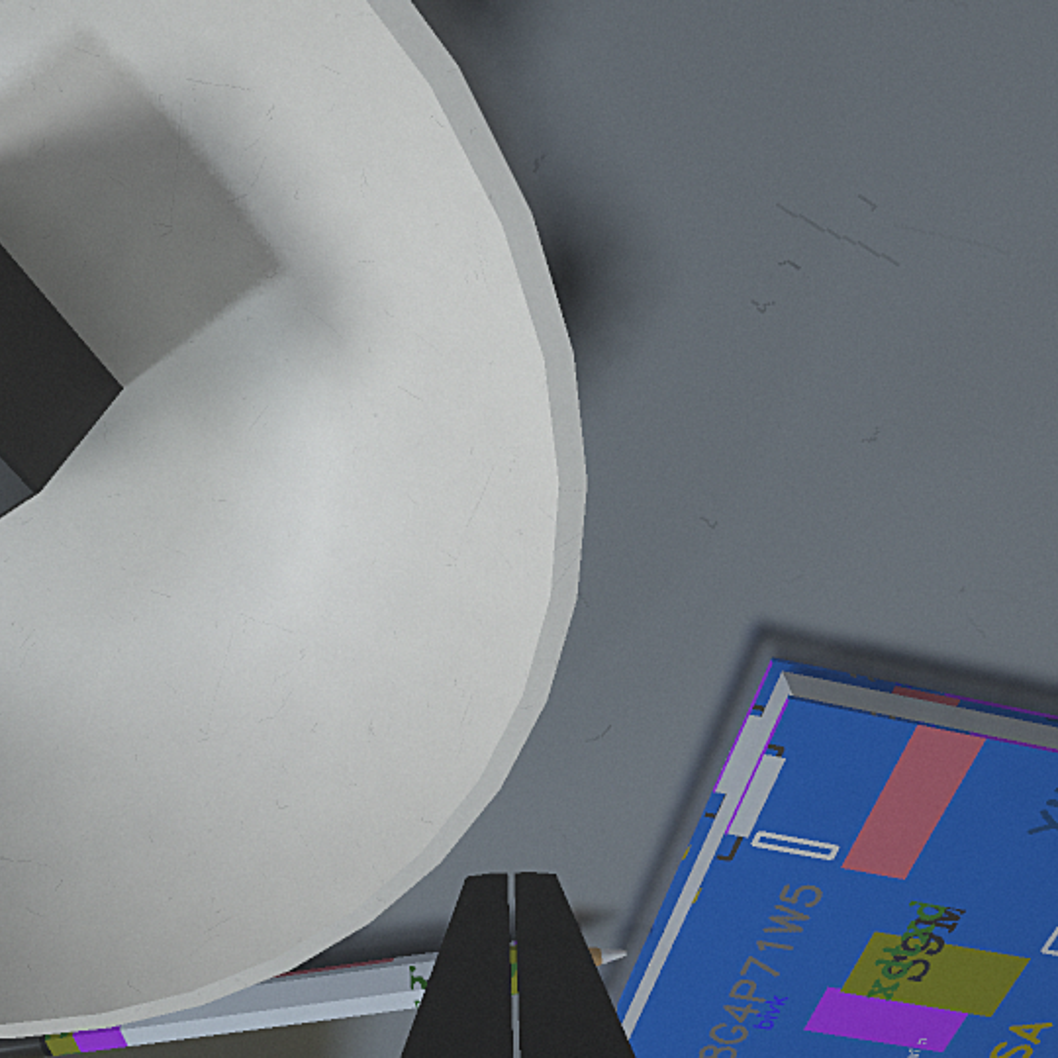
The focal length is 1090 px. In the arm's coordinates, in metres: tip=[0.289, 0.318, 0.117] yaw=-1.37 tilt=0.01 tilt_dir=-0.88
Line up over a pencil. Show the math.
Pencil: at (267, 1006)
Going straight down, the gripper lands at: (505, 764)
Gap right in the image ≈ -0.044 m
Gap up in the image ≈ -0.076 m
Image right, in the arm's axes = (cos(yaw), sin(yaw)) = (cos(-1.37), sin(-1.37)) = (0.199, -0.980)
Image up, in the arm's axes = (-sin(yaw), cos(yaw)) = (0.980, 0.199)
Move = gap right * image right + gap up * image up = -0.044 * (0.199, -0.980) + (-0.076) * (0.980, 0.199) = (-0.083, 0.028) m
Target = tip + move = (0.289, 0.318) + (-0.083, 0.028) = (0.206, 0.346) m
Distance to move = sqrt((-0.083)^2 + 0.028^2) = 0.088 m
Lined up before the move (within 0.02 m)? 0.088 >= 0.02, so no
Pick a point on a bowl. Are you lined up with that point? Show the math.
Bowl: at (214, 539)
Going straight down, the gripper lands at: (505, 764)
Gap right in the image ≈ -0.040 m
Gap up in the image ≈ 0.016 m
Image right, in the arm's axes = (cos(yaw), sin(yaw)) = (cos(-1.37), sin(-1.37)) = (0.199, -0.980)
Image up, in the arm's axes = (-sin(yaw), cos(yaw)) = (0.980, 0.199)
Move = gap right * image right + gap up * image up = -0.040 * (0.199, -0.980) + 0.016 * (0.980, 0.199) = (0.008, 0.042) m
Target = tip + move = (0.289, 0.318) + (0.008, 0.042) = (0.297, 0.360) m
Distance to move = sqrt(0.008^2 + 0.042^2) = 0.043 m
Lined up (within 0.02 m)? 0.043 >= 0.02, so no
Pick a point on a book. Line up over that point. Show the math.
Book: at (925, 886)
Going straight down, the gripper lands at: (505, 764)
Gap right in the image ≈ 0.068 m
Gap up in the image ≈ -0.050 m
Image right, in the arm's axes = (cos(yaw), sin(yaw)) = (cos(-1.37), sin(-1.37)) = (0.199, -0.980)
Image up, in the arm's axes = (-sin(yaw), cos(yaw)) = (0.980, 0.199)
Move = gap right * image right + gap up * image up = 0.068 * (0.199, -0.980) + (-0.050) * (0.980, 0.199) = (-0.035, -0.077) m
Target = tip + move = (0.289, 0.318) + (-0.035, -0.077) = (0.254, 0.241) m
Distance to move = sqrt((-0.035)^2 + (-0.077)^2) = 0.085 m
Lined up before the move (within 0.02 m)? 0.085 >= 0.02, so no
